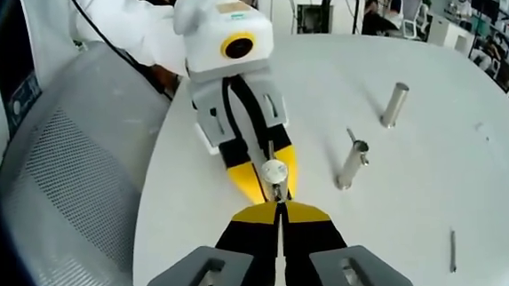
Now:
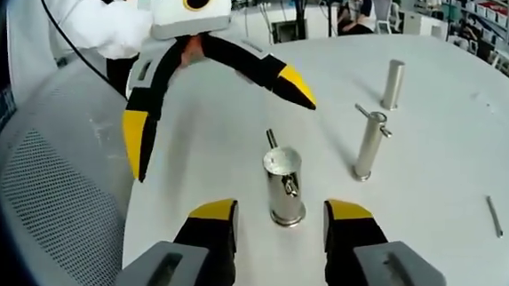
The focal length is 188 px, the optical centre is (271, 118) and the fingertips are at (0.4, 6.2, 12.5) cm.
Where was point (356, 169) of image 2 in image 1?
[339, 178]
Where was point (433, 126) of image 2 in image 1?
[423, 151]
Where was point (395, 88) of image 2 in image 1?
[395, 109]
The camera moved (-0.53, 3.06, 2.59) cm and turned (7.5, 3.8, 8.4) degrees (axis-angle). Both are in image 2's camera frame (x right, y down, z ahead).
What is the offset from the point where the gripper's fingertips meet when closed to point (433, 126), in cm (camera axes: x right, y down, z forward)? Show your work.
Same point in image 1: (423, 151)
Lens distortion: significant, but it mostly cancels in the depth
Without the rotation = (423, 151) rotated by (-7.5, -3.8, -8.4) degrees = (411, 153)
Parallax in y = 153 - 126 = 27 px
Pixels from centre = 153 - 118 = 35 px
Depth = (focal length * move down - pixels from centre * move ahead) / parallax = (188 * 3.06 - 35 * 2.59) / 27 = (575.28 - 90.65) / 27 = 484.63 / 27 = 17.9 cm
Right of the camera: about 21.3 cm
Down from the camera: about 1.1 cm
From the fingertips = (right, down, depth) - fingertips = (21.3, 1.1, 17.9) - (0.4, 6.2, 12.5) = (20.9, -5.1, 5.4) cm
Between the fingers? no
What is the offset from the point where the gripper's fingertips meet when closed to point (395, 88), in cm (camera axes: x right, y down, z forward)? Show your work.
Same point in image 1: (395, 109)
Lens distortion: significant, but it mostly cancels in the depth
Without the rotation = (395, 109) rotated by (-7.5, -3.8, -8.4) degrees = (377, 117)
Parallax in y = 117 - 88 = 29 px
Pixels from centre = 117 - 118 = -1 px
Depth = (focal length * move down - pixels from centre * move ahead) / parallax = (188 * 3.06 - (-1) * 2.59) / 29 = (575.28 - (-2.59)) / 29 = 577.87 / 29 = 19.9 cm
Right of the camera: about 15.8 cm
Down from the camera: about -3.8 cm
From the fingertips = (right, down, depth) - fingertips = (15.8, -3.8, 19.9) - (0.4, 6.2, 12.5) = (15.4, -10.0, 7.4) cm
Between the fingers? no
